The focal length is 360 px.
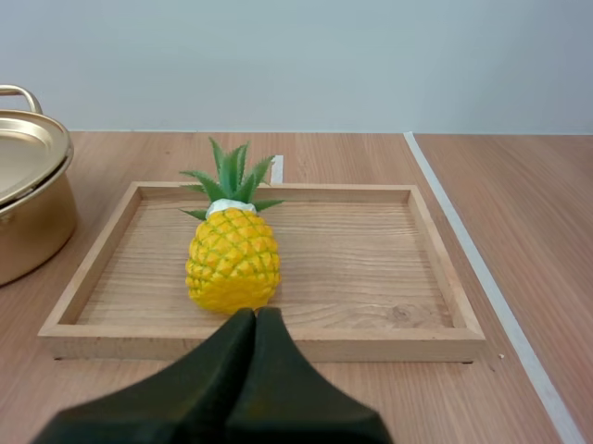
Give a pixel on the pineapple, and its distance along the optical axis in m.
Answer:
(232, 259), 0.201 m

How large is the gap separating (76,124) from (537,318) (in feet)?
1.713

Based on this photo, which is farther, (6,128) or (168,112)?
(168,112)

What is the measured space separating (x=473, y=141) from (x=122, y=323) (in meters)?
0.429

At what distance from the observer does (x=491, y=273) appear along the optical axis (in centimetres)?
27.8

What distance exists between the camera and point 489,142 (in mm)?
441

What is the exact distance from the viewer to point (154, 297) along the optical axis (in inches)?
9.67

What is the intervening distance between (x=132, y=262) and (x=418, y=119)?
363 mm

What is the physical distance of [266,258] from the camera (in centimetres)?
21.1

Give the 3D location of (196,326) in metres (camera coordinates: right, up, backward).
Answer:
(-0.065, -0.065, -0.229)

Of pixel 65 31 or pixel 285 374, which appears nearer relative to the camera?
pixel 285 374

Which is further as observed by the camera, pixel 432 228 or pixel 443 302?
pixel 432 228

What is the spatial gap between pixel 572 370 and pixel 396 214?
162mm

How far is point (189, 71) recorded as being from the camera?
40.8 centimetres

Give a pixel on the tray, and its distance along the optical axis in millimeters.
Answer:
(371, 268), 269 millimeters

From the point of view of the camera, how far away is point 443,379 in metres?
0.212

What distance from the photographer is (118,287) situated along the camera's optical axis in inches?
9.93

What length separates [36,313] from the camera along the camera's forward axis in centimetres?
24.5

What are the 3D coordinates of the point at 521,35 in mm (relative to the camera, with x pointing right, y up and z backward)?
(244, 209, -390)
